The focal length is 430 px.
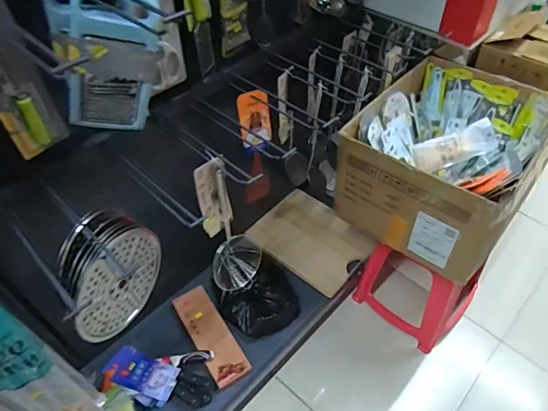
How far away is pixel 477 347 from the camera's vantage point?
4.622ft

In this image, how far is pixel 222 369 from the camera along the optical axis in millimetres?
1234

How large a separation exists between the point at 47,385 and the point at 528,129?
124.2cm

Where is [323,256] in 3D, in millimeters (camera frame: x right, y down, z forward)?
(172, 173, 1472)

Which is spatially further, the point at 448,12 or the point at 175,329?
the point at 175,329

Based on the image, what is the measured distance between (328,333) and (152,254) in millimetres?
781

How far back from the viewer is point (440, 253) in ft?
3.380

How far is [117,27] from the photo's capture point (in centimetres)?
68.6

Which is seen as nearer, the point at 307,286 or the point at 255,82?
the point at 255,82

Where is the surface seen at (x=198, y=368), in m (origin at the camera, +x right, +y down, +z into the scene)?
(-0.211, 0.462, 1.235)

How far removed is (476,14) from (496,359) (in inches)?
41.89

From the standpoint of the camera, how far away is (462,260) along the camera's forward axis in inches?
40.40

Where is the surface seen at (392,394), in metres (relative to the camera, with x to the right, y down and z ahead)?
(0.382, 0.610, 1.375)

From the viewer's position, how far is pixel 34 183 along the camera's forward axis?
2.976 ft

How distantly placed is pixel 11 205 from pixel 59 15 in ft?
1.398

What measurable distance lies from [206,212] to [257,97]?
0.312 metres

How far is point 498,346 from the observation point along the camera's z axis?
1.409 m

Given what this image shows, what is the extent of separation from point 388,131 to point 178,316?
83.3cm

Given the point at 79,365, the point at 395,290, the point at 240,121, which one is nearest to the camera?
the point at 240,121

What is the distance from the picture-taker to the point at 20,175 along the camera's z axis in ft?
2.867

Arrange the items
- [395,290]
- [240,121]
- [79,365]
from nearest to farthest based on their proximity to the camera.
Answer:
1. [240,121]
2. [79,365]
3. [395,290]

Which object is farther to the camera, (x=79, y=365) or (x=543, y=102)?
(x=79, y=365)

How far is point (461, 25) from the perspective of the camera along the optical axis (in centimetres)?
115.2
